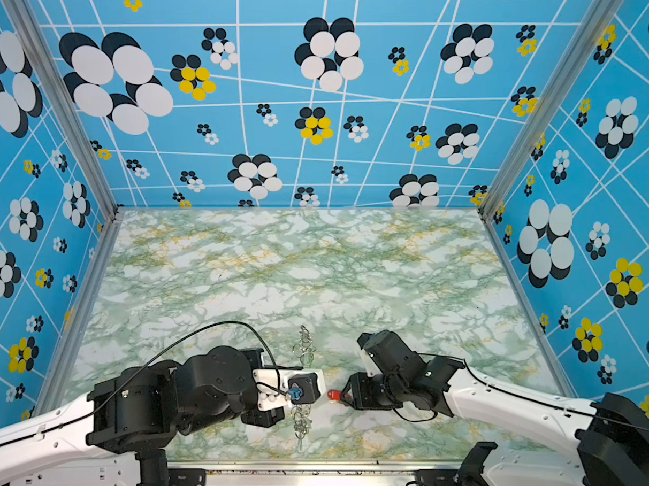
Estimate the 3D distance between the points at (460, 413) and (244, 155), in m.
0.820
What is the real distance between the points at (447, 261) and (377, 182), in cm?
30.5
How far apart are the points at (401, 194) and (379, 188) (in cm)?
7.7
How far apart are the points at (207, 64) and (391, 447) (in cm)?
92.9
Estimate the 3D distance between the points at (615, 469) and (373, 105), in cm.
83.9
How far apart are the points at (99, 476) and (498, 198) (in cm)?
121.3
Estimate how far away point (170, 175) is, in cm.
117.0
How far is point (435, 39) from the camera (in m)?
0.874
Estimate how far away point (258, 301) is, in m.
1.025
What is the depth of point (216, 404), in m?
0.422
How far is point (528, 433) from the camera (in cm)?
50.9
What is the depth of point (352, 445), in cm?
80.4
